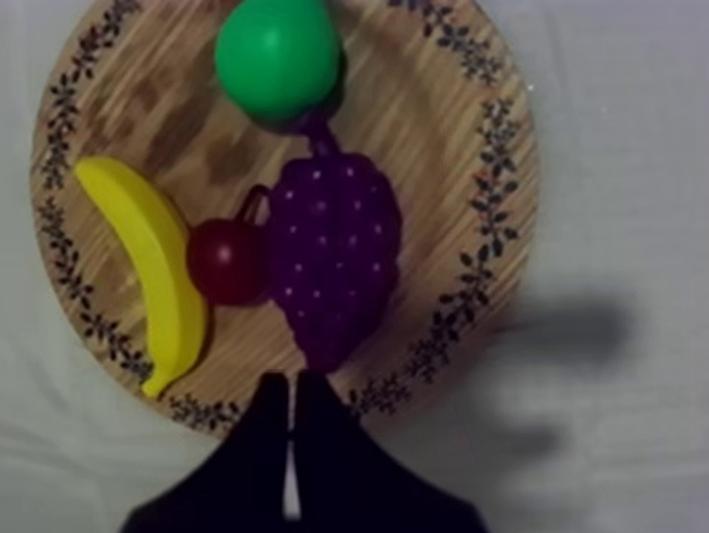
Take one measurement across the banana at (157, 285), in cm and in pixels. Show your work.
Physical size ≈ 13.5 cm
Opposite edges: (120, 163), (185, 373)
Size in pixels = √((185 − 120)² + (373 − 163)²) = 220 px
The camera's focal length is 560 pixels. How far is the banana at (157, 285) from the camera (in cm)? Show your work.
Distance from the camera = focal length × physical size ÷ size in pixels = 560 × 13.5 ÷ 220 = 34.4 cm
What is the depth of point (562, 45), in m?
0.26
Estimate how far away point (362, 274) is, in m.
0.27
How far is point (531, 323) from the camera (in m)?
0.29
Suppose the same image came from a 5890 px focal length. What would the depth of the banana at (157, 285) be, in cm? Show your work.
Distance from the camera = focal length × physical size ÷ size in pixels = 5890 × 13.5 ÷ 220 = 361.4 cm
